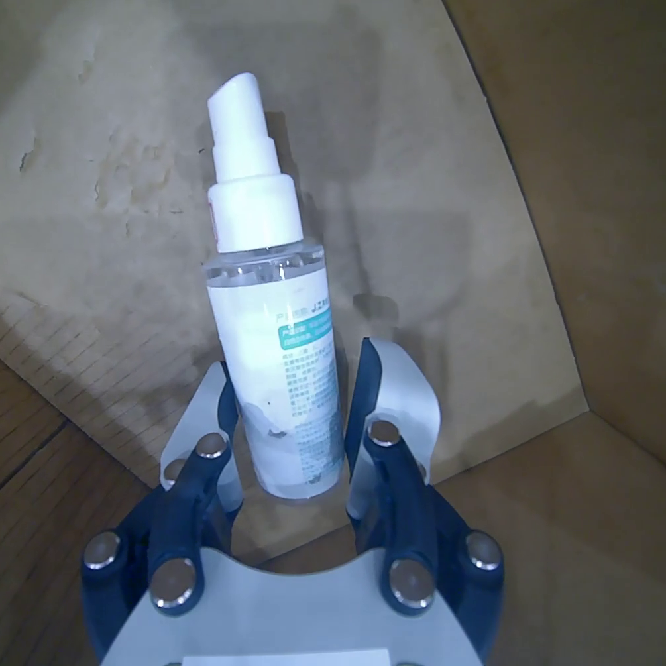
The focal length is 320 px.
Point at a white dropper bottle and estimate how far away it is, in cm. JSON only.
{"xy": [268, 292], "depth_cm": 8.1}
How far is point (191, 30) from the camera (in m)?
0.091
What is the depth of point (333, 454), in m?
0.111
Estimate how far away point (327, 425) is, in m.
0.102
